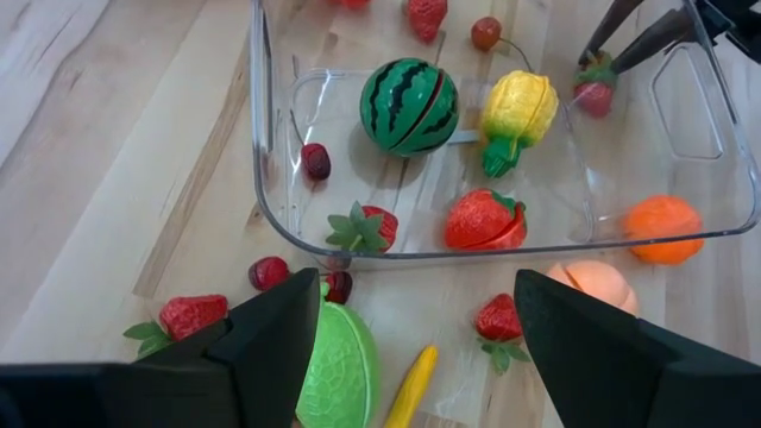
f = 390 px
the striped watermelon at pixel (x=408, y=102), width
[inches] Approximately 2.3in
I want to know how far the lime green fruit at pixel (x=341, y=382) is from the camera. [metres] Approximately 0.189m
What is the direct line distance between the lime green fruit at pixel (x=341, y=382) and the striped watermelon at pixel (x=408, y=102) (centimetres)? Approximately 15.5cm
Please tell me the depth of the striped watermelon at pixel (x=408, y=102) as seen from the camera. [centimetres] Approximately 22.2cm
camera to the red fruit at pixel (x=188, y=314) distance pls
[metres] Approximately 0.196m
